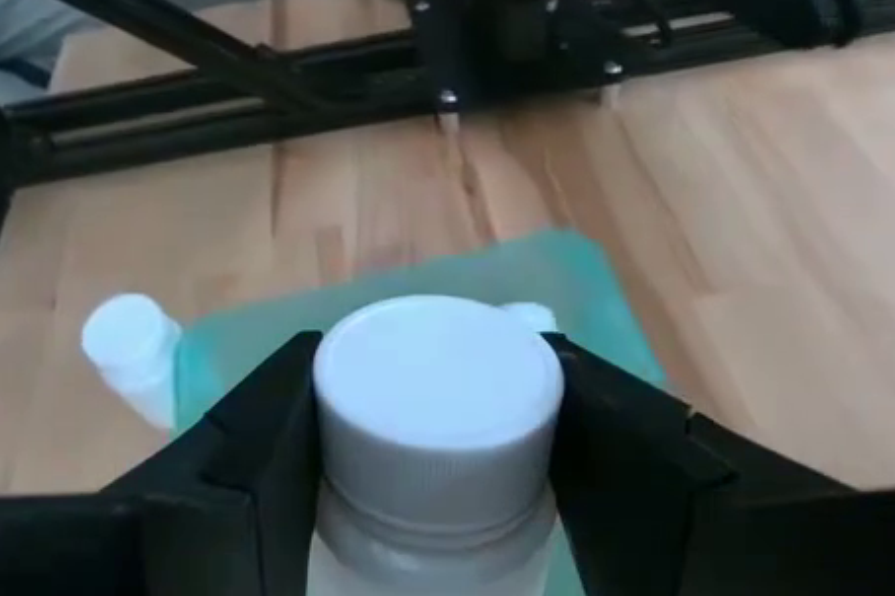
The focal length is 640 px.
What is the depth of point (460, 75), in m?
0.418
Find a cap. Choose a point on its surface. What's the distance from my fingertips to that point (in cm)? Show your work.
Where the fingertips would meet: at (441, 357), depth ≈ 10.9 cm
Cap: at (438, 514), depth ≈ 8.1 cm
Ahead = object depth - fingertip depth = 8.1 - 10.9 = -2.8 cm
Right of the fingertips ≈ -0.3 cm
Down from the fingertips ≈ 1.5 cm
Total distance = sqrt(ahead^2 + right^2 + down^2) = sqrt((-2.8)^2 + (-0.3)^2 + 1.5^2) = 3.2 cm
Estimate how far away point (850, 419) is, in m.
0.281
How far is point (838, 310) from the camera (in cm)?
31.2
